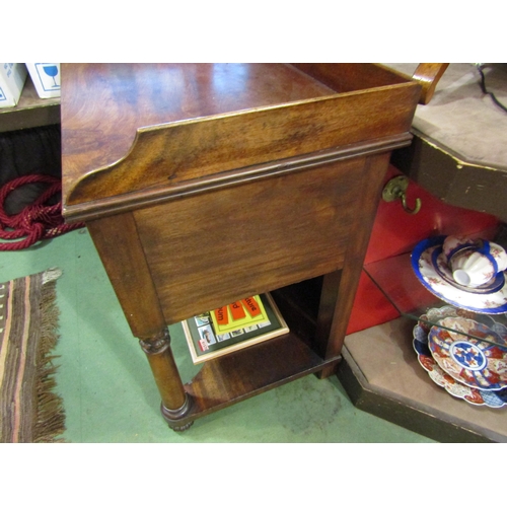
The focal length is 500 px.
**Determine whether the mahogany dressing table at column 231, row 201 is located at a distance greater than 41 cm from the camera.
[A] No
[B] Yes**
B

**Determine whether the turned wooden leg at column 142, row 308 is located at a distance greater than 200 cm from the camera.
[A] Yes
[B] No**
B

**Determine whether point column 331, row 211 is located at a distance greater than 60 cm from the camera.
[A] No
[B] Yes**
B

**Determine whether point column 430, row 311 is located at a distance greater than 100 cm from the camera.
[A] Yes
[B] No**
A

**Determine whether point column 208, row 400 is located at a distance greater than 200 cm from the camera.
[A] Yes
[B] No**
B

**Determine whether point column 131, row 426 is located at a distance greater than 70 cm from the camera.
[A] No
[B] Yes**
B

